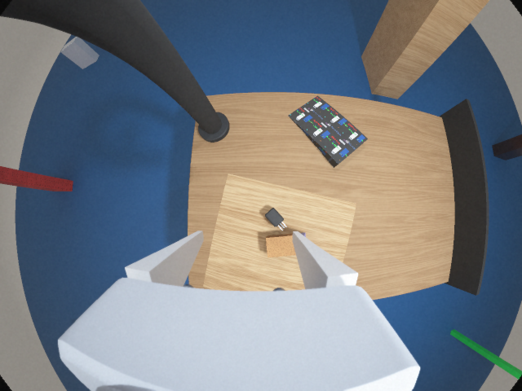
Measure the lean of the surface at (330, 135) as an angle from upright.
78°
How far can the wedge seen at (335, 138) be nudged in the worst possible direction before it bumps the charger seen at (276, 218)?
19.0 cm
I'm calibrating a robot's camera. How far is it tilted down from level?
84°
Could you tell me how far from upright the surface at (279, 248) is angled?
90°
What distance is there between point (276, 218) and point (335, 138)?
26.0 cm
